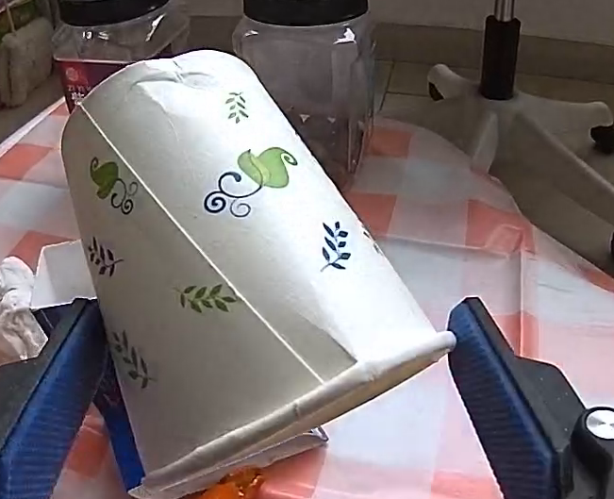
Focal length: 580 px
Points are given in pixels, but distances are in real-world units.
1. How far is it from point (174, 108) over to point (507, 174)?
86.2 cm.
2. How far does point (608, 237) lie from the point of view of this shot?
77.4 cm.
3. Next, the distance between point (207, 15) and point (244, 171).
132.9 cm.
4. Please determine how far apart point (608, 237) and point (202, 14) are.
103.1 cm.
5. Which is nearer to the camera, would you say: point (244, 171) or point (507, 174)?
Point (244, 171).
6. From where the camera is, is point (174, 108) the more distant one compared to point (594, 472)?
Yes.
7. Estimate how far from the lens point (202, 14) is.
129.9 cm.
8. Where along the depth axis is point (207, 15), counting from the camera?
130.1 cm.
